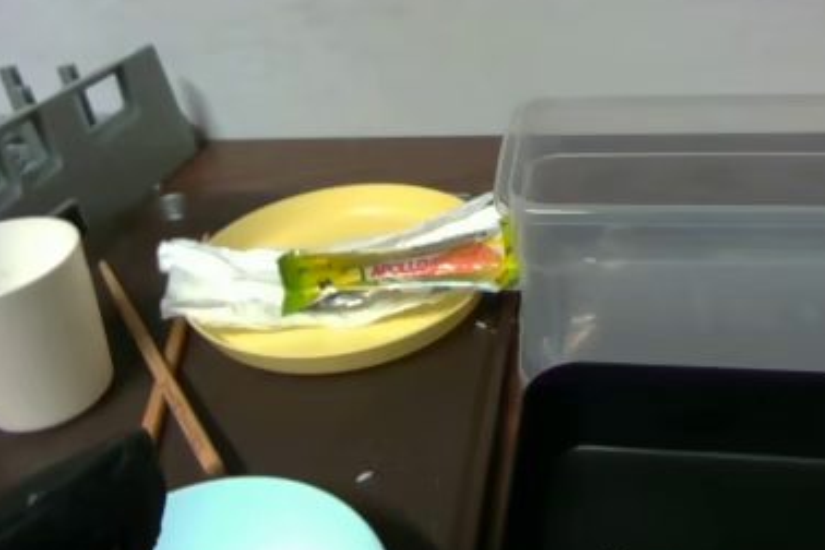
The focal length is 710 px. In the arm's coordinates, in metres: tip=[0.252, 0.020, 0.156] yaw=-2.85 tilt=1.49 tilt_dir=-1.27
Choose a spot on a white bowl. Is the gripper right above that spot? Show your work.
White bowl: at (269, 546)
Going straight down, the gripper lands: below the picture
Offset right in the picture ~ -0.097 m
Offset up in the picture ~ 0.097 m
Picture right, in the arm's axes = (cos(yaw), sin(yaw)) = (cos(-2.85), sin(-2.85)) = (-0.958, -0.287)
Picture up, in the arm's axes = (-sin(yaw), cos(yaw)) = (0.287, -0.958)
Move = offset right * picture right + offset up * picture up = -0.097 * (-0.958, -0.287) + 0.097 * (0.287, -0.958) = (0.121, -0.065) m
Goal = tip + move = (0.252, 0.020) + (0.121, -0.065) = (0.373, -0.045) m
Length of the move = sqrt(0.121**2 + (-0.065)**2) = 0.137 m
Lined up (within 0.02 m)? 0.137 >= 0.02, so no
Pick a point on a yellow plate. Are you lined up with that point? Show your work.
Yellow plate: at (337, 214)
Going straight down, the gripper lands: below the picture
Offset right in the picture ~ -0.132 m
Offset up in the picture ~ 0.365 m
Picture right, in the arm's axes = (cos(yaw), sin(yaw)) = (cos(-2.85), sin(-2.85)) = (-0.958, -0.287)
Picture up, in the arm's axes = (-sin(yaw), cos(yaw)) = (0.287, -0.958)
Move = offset right * picture right + offset up * picture up = -0.132 * (-0.958, -0.287) + 0.365 * (0.287, -0.958) = (0.231, -0.312) m
Goal = tip + move = (0.252, 0.020) + (0.231, -0.312) = (0.483, -0.292) m
Length of the move = sqrt(0.231**2 + (-0.312)**2) = 0.388 m
Lined up (within 0.02 m)? 0.388 >= 0.02, so no
